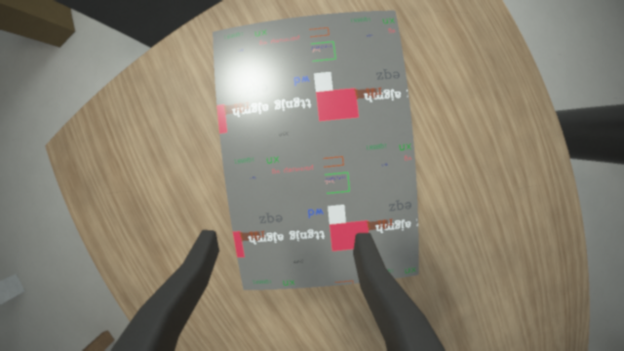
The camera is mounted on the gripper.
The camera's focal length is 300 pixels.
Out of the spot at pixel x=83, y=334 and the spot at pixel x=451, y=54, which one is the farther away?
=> The spot at pixel x=83, y=334.
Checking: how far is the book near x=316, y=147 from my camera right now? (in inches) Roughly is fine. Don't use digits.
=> Nine inches.
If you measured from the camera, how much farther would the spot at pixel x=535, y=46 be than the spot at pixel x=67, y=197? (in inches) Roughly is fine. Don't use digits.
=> Twenty-three inches.
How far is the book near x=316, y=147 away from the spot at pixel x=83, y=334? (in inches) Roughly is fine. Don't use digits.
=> Sixty-seven inches.
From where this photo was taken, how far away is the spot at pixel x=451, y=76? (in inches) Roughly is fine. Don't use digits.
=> Ten inches.
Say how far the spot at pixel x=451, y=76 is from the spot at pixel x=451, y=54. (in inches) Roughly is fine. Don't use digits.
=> One inch.
